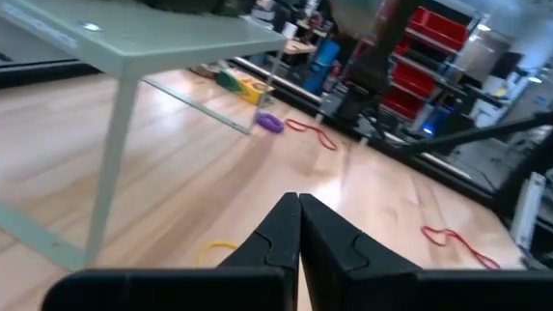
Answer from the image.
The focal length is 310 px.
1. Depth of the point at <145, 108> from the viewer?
approx. 414 mm
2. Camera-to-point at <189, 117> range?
approx. 445 mm
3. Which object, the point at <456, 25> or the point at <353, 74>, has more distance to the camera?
the point at <456, 25>
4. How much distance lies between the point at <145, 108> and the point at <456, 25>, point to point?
approx. 4139 mm
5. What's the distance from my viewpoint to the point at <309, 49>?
approx. 2114 mm
